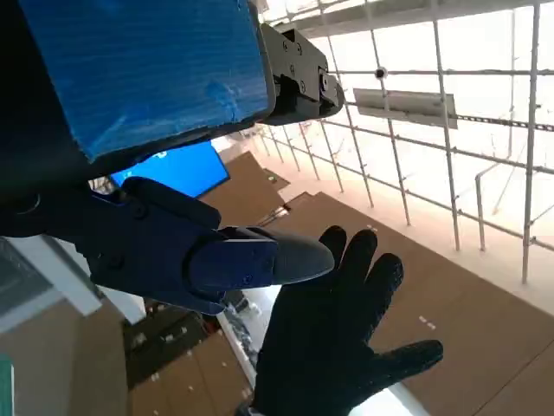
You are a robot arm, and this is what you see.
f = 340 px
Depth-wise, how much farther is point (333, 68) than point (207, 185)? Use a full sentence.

Along the viewing axis, point (333, 68) lies beyond point (207, 185) by 2.21 metres.

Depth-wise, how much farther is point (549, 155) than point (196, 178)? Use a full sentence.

Along the viewing axis, point (549, 155) lies beyond point (196, 178) by 0.87 metres.

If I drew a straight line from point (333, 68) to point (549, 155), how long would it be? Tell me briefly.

From point (333, 68) to point (549, 155) it is 2.11 metres.

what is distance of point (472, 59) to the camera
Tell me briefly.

The camera sees point (472, 59) at a depth of 2.27 metres.

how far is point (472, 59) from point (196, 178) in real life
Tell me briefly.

The straight-line distance between point (196, 178) and point (472, 59) is 2.10 metres.

